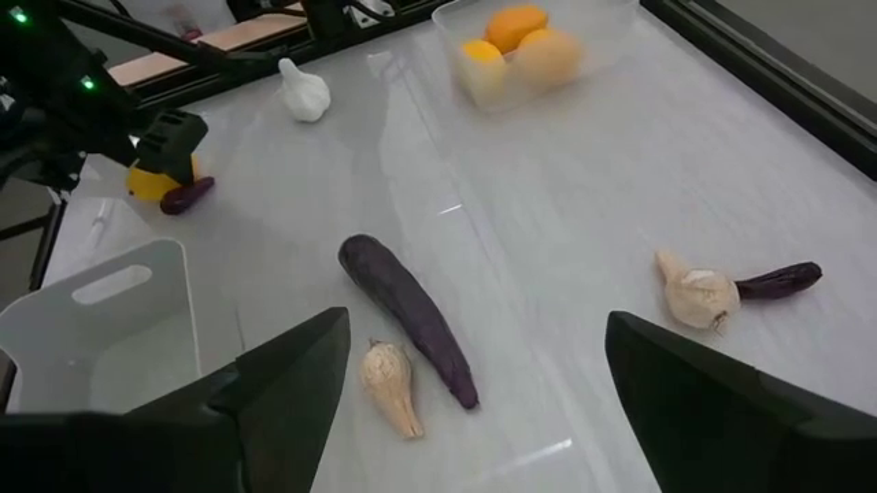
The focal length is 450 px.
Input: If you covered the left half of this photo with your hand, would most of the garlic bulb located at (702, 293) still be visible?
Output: Yes.
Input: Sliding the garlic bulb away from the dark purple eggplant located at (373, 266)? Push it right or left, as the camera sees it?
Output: Right.
